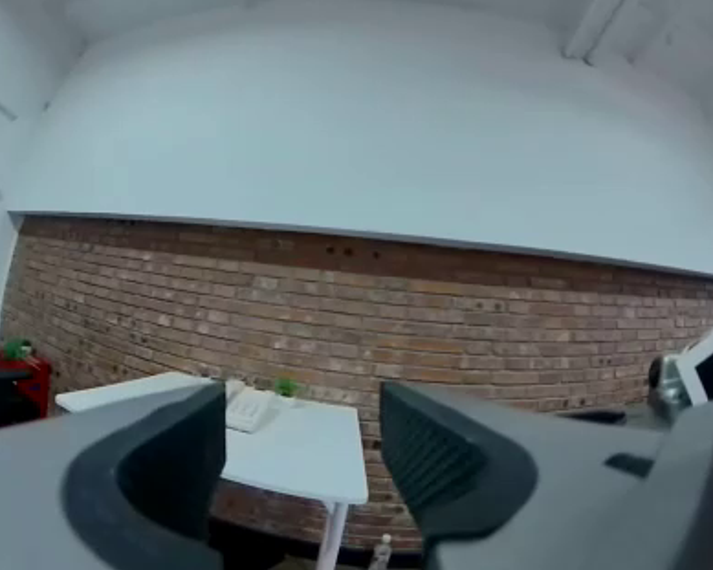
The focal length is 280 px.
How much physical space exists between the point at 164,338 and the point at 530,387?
1583 mm

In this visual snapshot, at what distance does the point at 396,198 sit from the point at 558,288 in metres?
0.844

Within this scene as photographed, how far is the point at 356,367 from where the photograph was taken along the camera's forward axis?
42.15 inches

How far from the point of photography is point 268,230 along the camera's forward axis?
114.0 centimetres

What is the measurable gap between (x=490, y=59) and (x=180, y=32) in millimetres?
1988

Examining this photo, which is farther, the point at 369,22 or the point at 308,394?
the point at 369,22

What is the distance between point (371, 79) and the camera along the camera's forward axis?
111.6 centimetres

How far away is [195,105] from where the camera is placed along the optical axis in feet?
3.517

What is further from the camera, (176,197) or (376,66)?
(376,66)

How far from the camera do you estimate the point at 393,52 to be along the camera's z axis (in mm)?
1148

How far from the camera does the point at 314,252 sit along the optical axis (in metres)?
1.135

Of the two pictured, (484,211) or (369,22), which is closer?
(484,211)

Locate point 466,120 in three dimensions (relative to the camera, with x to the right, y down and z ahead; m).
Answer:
(0.518, -0.720, 1.100)

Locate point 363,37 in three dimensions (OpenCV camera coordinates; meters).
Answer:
(0.094, -1.319, 1.161)

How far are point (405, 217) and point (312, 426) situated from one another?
0.781 m

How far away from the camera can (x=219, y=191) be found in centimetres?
100.8

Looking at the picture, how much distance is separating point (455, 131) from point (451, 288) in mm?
677

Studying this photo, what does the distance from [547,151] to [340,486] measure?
1.478m

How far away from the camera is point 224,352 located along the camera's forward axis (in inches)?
41.35

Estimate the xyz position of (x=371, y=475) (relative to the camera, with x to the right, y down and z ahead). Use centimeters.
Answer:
(7.9, 75.1, 100.8)

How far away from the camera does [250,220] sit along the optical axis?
99.7 cm
